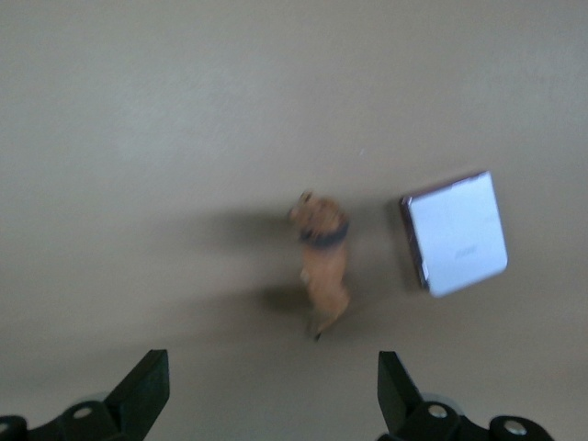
What left-right shift would put the TCP in line with the tan plush toy at <319, 218>? Measure in cm. Answer in JSON. Positive means right. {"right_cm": 2.4}
What's the remaining forward stroke to the tan plush toy at <319, 218>? Measure in cm. Answer in JSON. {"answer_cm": 6.6}
